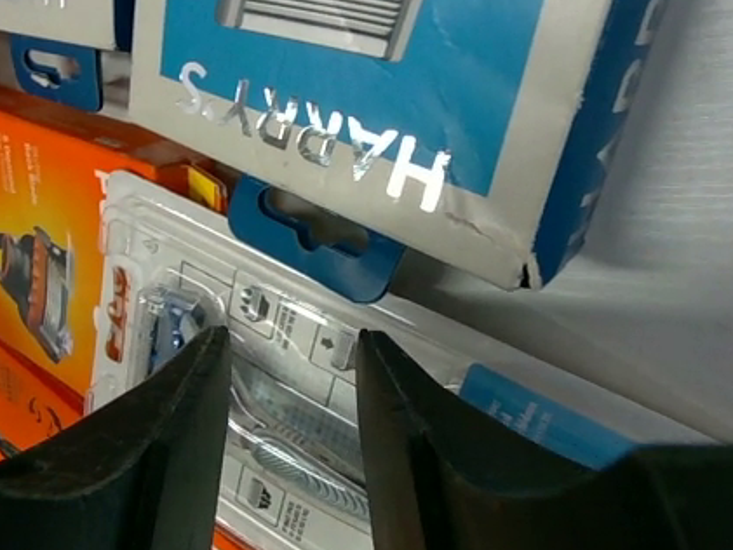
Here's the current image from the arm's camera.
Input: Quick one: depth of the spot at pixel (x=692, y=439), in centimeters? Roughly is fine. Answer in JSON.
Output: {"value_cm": 15}
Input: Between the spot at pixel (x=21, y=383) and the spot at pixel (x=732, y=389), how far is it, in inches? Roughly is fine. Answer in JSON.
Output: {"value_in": 10}
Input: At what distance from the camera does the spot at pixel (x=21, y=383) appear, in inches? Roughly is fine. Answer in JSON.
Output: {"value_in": 11}
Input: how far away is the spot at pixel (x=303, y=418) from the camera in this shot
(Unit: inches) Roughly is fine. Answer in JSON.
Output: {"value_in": 7}
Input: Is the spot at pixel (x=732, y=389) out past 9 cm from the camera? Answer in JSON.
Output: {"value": true}
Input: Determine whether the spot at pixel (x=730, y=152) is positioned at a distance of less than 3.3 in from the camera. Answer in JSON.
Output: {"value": false}
